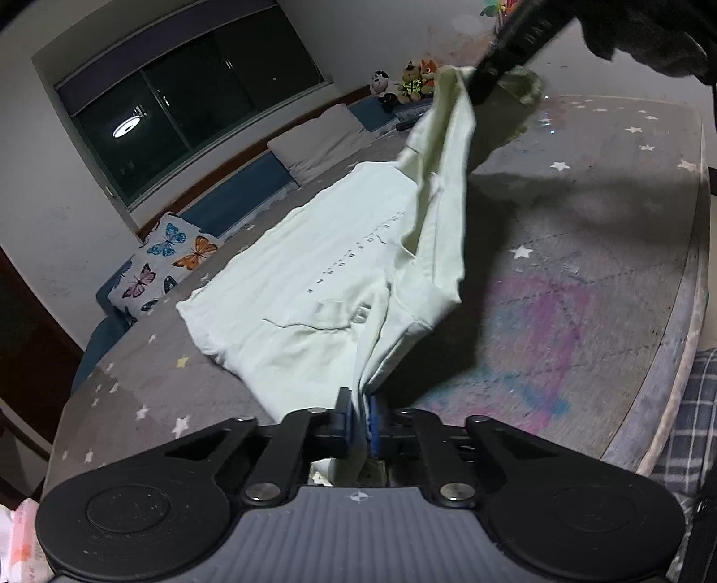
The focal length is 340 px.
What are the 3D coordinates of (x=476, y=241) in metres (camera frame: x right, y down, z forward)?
(0.089, -0.056, 0.242)

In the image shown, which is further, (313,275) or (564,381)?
(313,275)

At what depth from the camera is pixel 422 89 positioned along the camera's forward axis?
5.898 ft

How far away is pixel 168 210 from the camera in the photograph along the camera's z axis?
1.89 m

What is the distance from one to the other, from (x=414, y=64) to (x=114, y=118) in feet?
7.57

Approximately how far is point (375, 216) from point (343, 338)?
0.20 meters

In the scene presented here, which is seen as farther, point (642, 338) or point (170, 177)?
point (170, 177)

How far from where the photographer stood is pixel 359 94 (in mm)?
2267

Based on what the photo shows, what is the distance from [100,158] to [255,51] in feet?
5.24

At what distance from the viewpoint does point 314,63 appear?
2.42 m

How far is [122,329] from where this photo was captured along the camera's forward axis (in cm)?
149.4

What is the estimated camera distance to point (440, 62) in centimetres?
160.5

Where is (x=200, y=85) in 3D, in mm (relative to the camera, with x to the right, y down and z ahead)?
(-1317, -1891, 2027)

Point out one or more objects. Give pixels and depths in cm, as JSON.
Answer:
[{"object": "pale green T-shirt", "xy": [314, 269], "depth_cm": 32.9}, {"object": "grey star-patterned table", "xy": [560, 233], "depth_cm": 20.3}]

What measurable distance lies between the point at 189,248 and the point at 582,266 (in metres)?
1.70

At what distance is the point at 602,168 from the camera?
0.24 meters

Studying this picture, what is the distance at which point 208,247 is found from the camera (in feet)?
5.07

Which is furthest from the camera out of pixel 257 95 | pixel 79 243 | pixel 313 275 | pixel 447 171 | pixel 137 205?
pixel 257 95
